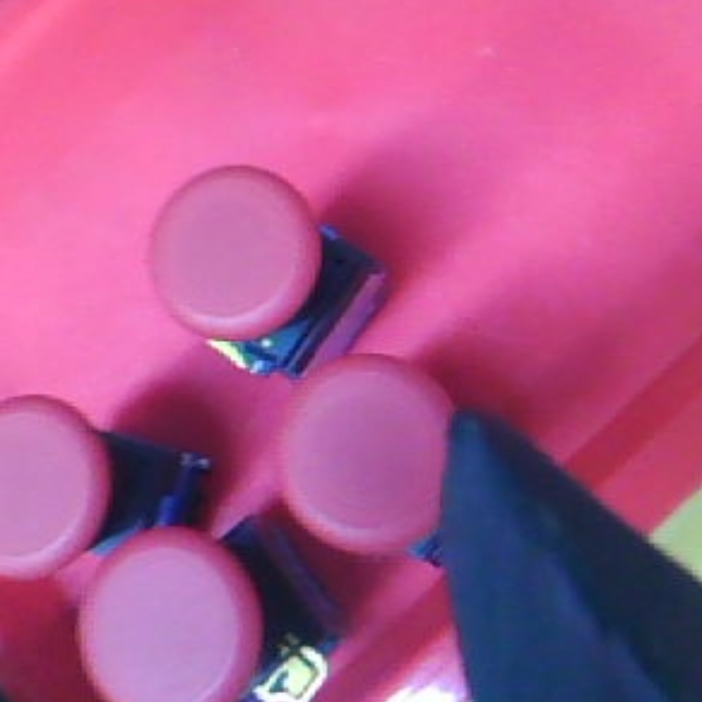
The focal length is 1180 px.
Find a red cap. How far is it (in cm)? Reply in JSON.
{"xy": [169, 611], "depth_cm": 23.7}
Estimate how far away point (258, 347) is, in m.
0.284
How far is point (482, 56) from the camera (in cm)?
32.2
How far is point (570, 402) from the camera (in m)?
0.293
